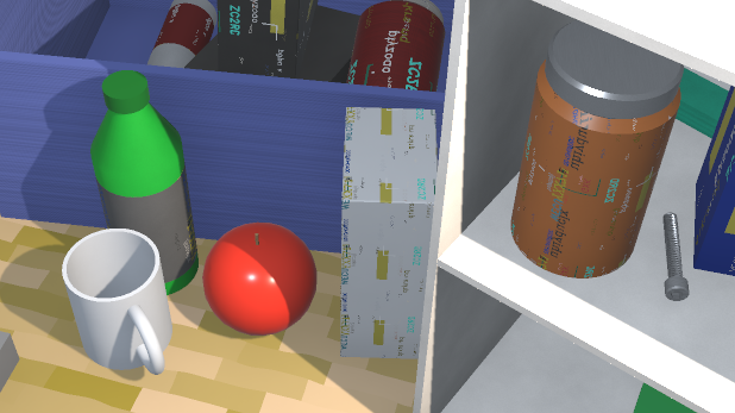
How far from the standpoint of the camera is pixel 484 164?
583 millimetres

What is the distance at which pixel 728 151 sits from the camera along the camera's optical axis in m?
0.552

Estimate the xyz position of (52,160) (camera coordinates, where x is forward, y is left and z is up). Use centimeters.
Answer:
(81.6, 24.2, 3.6)

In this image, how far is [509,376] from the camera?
0.769m

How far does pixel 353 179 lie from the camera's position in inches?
26.61

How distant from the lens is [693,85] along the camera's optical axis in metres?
0.677

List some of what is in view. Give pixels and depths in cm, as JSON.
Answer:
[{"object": "jar", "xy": [592, 150], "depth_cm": 50.9}, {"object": "bolt", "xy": [673, 258], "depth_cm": 58.3}]

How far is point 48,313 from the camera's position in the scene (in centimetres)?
80.5

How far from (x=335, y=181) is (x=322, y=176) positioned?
11 millimetres

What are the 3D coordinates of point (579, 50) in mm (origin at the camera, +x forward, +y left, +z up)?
(510, -101, 74)

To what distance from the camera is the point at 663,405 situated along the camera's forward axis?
2.451 feet

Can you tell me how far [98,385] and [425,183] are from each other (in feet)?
0.937

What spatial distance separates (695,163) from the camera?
0.649 m
